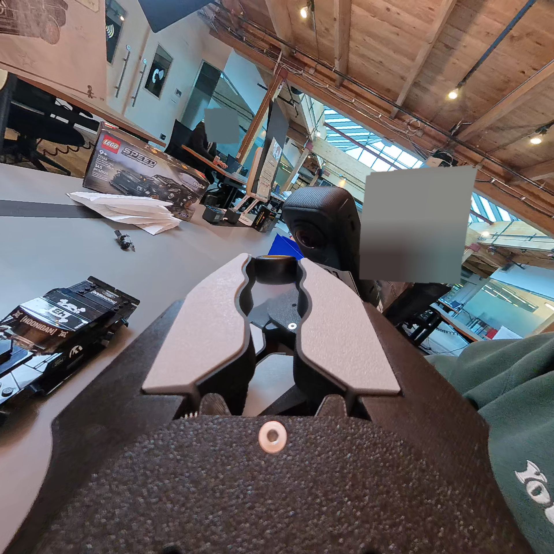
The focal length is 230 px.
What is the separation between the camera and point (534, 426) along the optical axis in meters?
0.190

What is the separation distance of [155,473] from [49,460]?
0.195 metres

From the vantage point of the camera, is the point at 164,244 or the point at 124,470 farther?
the point at 164,244

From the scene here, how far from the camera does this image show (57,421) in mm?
145

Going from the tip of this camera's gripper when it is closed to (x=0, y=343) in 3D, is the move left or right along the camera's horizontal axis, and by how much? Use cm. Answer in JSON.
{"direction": "left", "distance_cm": 20.0}

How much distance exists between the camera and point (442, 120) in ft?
13.294

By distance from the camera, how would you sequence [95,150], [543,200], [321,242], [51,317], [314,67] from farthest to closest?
[314,67] → [543,200] → [95,150] → [51,317] → [321,242]

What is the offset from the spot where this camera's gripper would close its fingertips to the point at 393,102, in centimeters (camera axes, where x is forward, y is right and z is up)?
(388.0, 201.7, 301.0)

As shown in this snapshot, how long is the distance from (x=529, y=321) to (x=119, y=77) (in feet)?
29.649

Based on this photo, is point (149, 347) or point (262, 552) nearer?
point (262, 552)

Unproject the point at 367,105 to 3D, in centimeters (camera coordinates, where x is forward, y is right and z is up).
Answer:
(449.1, 174.8, 331.4)

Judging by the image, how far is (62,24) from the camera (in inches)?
8.30

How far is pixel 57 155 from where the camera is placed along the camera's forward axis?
2399 millimetres

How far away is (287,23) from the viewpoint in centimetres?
405.5

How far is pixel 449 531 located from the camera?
0.038m

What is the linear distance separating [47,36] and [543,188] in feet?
19.304

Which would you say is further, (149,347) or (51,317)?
(51,317)

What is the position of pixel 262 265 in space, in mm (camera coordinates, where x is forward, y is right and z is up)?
(126, -8, 6)

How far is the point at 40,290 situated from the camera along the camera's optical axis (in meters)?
0.261

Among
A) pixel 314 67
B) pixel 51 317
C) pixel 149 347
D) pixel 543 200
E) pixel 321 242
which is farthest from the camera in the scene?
pixel 314 67

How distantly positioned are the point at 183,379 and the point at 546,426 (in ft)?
0.915

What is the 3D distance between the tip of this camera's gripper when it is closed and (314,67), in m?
6.083

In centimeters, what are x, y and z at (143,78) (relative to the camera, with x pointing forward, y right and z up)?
(445.6, -256.4, 380.3)

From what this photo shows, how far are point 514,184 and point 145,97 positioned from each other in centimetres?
712.6

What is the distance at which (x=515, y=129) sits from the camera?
335.8cm

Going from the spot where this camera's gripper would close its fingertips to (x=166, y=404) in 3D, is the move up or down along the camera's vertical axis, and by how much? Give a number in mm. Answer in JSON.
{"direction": "down", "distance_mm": 41}
